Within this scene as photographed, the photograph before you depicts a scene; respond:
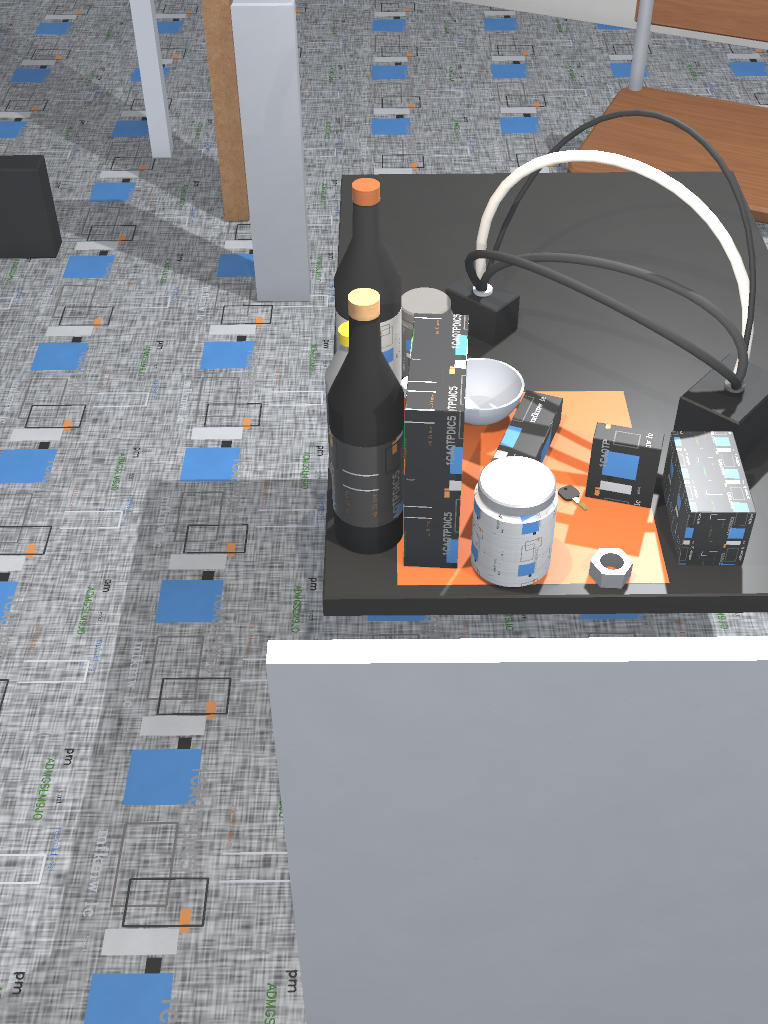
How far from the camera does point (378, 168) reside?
327.0 centimetres

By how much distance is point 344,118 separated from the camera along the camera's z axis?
3.49 metres

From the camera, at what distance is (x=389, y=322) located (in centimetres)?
138.4

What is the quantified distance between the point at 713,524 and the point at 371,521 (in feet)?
1.16

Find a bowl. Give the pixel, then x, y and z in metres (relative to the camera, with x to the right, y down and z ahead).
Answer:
(491, 391), at (0.132, -0.148, 1.513)

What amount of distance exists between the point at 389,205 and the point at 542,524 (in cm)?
81.9

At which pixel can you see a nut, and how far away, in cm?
(609,575), 126.9 cm

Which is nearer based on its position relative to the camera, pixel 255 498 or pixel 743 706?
pixel 743 706

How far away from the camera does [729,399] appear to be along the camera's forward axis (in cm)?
138.6

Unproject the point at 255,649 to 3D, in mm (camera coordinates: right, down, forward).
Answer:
(-214, 229, 2045)

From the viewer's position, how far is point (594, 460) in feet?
4.42

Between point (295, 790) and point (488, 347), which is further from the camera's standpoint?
point (488, 347)

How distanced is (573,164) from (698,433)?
3.675 feet

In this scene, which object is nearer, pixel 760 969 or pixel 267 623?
pixel 760 969

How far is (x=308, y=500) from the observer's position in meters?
2.31

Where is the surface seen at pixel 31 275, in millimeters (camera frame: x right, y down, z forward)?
(-831, -558, 2896)

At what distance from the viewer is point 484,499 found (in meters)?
1.22

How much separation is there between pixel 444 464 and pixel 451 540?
0.10m

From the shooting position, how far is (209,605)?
2118 mm
